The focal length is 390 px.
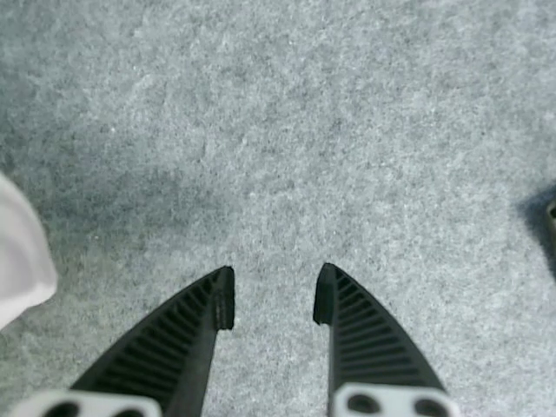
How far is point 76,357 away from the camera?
0.199 meters

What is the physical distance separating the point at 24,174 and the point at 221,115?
97mm

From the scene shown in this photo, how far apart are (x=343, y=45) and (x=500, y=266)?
12.6 cm

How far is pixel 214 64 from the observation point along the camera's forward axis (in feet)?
0.587

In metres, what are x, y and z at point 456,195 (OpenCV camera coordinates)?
(0.085, -0.004, 0.184)

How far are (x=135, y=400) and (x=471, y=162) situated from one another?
0.551 ft

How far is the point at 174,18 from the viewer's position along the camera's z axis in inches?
6.95

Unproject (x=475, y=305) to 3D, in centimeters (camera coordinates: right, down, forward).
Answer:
(9.7, 4.9, 18.9)

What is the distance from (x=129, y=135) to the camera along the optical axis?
0.605 feet

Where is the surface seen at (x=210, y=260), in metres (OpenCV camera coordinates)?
(-0.030, 0.027, 0.191)

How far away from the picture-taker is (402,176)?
18.3cm

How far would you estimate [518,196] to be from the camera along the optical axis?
0.597 ft

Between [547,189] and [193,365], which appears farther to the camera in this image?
[547,189]

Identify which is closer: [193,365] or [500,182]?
[193,365]

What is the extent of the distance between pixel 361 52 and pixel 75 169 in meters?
0.143

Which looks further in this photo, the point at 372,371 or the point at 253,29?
the point at 253,29

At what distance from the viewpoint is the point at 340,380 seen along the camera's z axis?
0.082 metres

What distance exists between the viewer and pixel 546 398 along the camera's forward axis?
0.194m

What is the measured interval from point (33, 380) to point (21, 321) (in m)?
0.032

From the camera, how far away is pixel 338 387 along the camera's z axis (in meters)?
0.080

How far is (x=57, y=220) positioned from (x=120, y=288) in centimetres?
4.4
